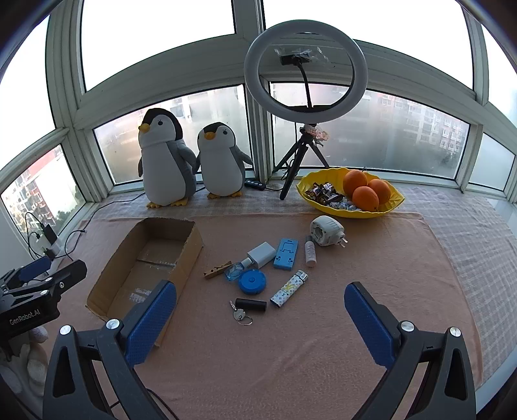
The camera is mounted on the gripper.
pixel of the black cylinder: <251, 304>
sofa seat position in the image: Can't see any sofa seat
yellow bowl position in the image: <342, 212>
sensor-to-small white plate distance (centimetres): Not in view
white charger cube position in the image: <261, 254>
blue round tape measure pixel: <253, 282>
